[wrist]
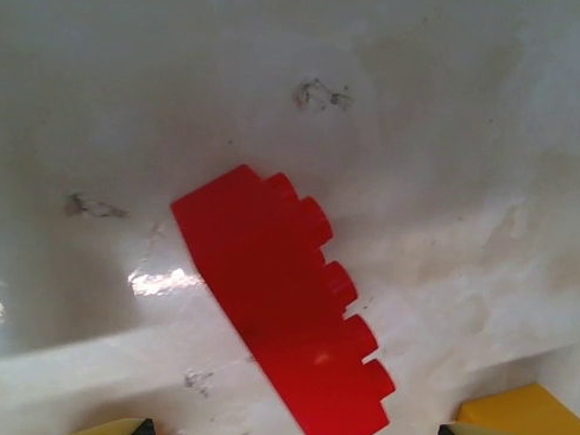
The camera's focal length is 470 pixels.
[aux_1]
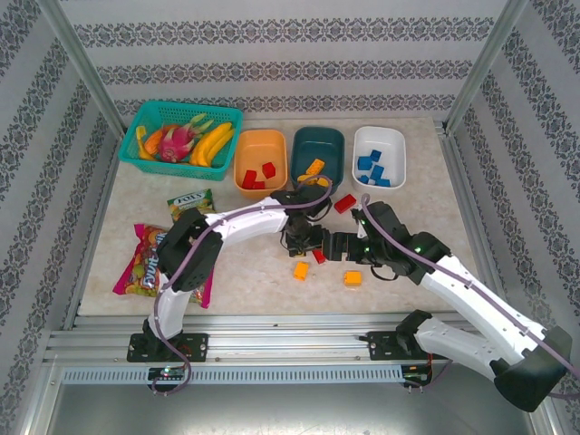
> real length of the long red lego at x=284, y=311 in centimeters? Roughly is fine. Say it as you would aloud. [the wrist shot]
Seven centimetres
